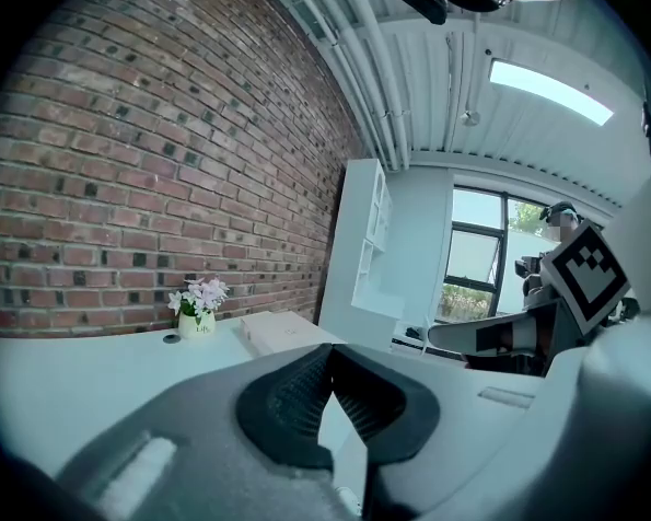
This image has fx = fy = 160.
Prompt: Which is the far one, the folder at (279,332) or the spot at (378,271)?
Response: the spot at (378,271)

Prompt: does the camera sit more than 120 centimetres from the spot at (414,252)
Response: yes

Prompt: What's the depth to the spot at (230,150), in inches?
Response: about 20.5 inches

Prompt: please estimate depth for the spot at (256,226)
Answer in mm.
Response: about 713 millimetres

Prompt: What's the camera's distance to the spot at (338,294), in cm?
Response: about 121.1 centimetres

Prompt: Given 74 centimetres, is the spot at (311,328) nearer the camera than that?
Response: yes

